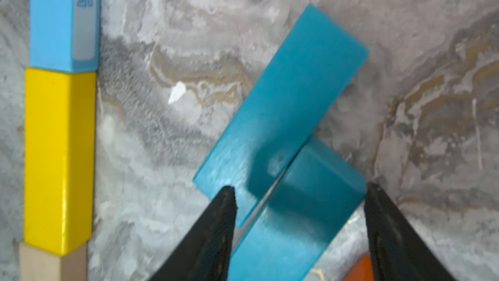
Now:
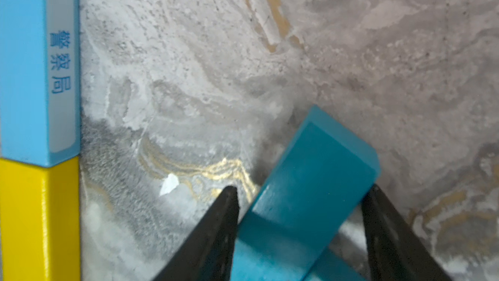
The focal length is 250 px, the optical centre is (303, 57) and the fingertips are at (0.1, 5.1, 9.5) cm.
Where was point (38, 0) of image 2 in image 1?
out of view
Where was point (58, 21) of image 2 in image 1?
out of view
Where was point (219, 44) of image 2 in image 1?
out of view
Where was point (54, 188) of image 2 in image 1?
[75, 93]
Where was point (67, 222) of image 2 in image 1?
[85, 129]
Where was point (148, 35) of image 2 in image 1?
out of view
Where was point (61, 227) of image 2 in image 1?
[79, 133]
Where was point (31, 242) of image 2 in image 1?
[52, 149]
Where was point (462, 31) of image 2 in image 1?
out of view
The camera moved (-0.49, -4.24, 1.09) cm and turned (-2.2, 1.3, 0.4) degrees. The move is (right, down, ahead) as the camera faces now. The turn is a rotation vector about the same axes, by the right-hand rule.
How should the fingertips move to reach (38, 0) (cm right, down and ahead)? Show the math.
In image 1: out of view, so can't triangulate
Depth ≈ 10.1 cm
Right of the camera = (x - centre x) * depth / focal length = (38 - 303) * 10.1 / 250 = -10.7 cm
Down from the camera = (y - centre y) * depth / focal length = (0 - 57) * 10.1 / 250 = -2.3 cm
Offset = (right, down, depth) - fingertips = (-10.7, -2.3, 10.1) - (0.1, 5.1, 9.5) = (-10.8, -7.4, 0.6) cm
If I closed now, would that point be between the fingertips? no
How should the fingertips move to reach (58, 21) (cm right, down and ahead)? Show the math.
In image 1: out of view, so can't triangulate
Depth ≈ 10.7 cm
Right of the camera = (x - centre x) * depth / focal length = (58 - 303) * 10.7 / 250 = -10.5 cm
Down from the camera = (y - centre y) * depth / focal length = (21 - 57) * 10.7 / 250 = -1.5 cm
Offset = (right, down, depth) - fingertips = (-10.5, -1.5, 10.7) - (0.1, 5.1, 9.5) = (-10.6, -6.6, 1.2) cm
If I closed now, would that point be between the fingertips? no
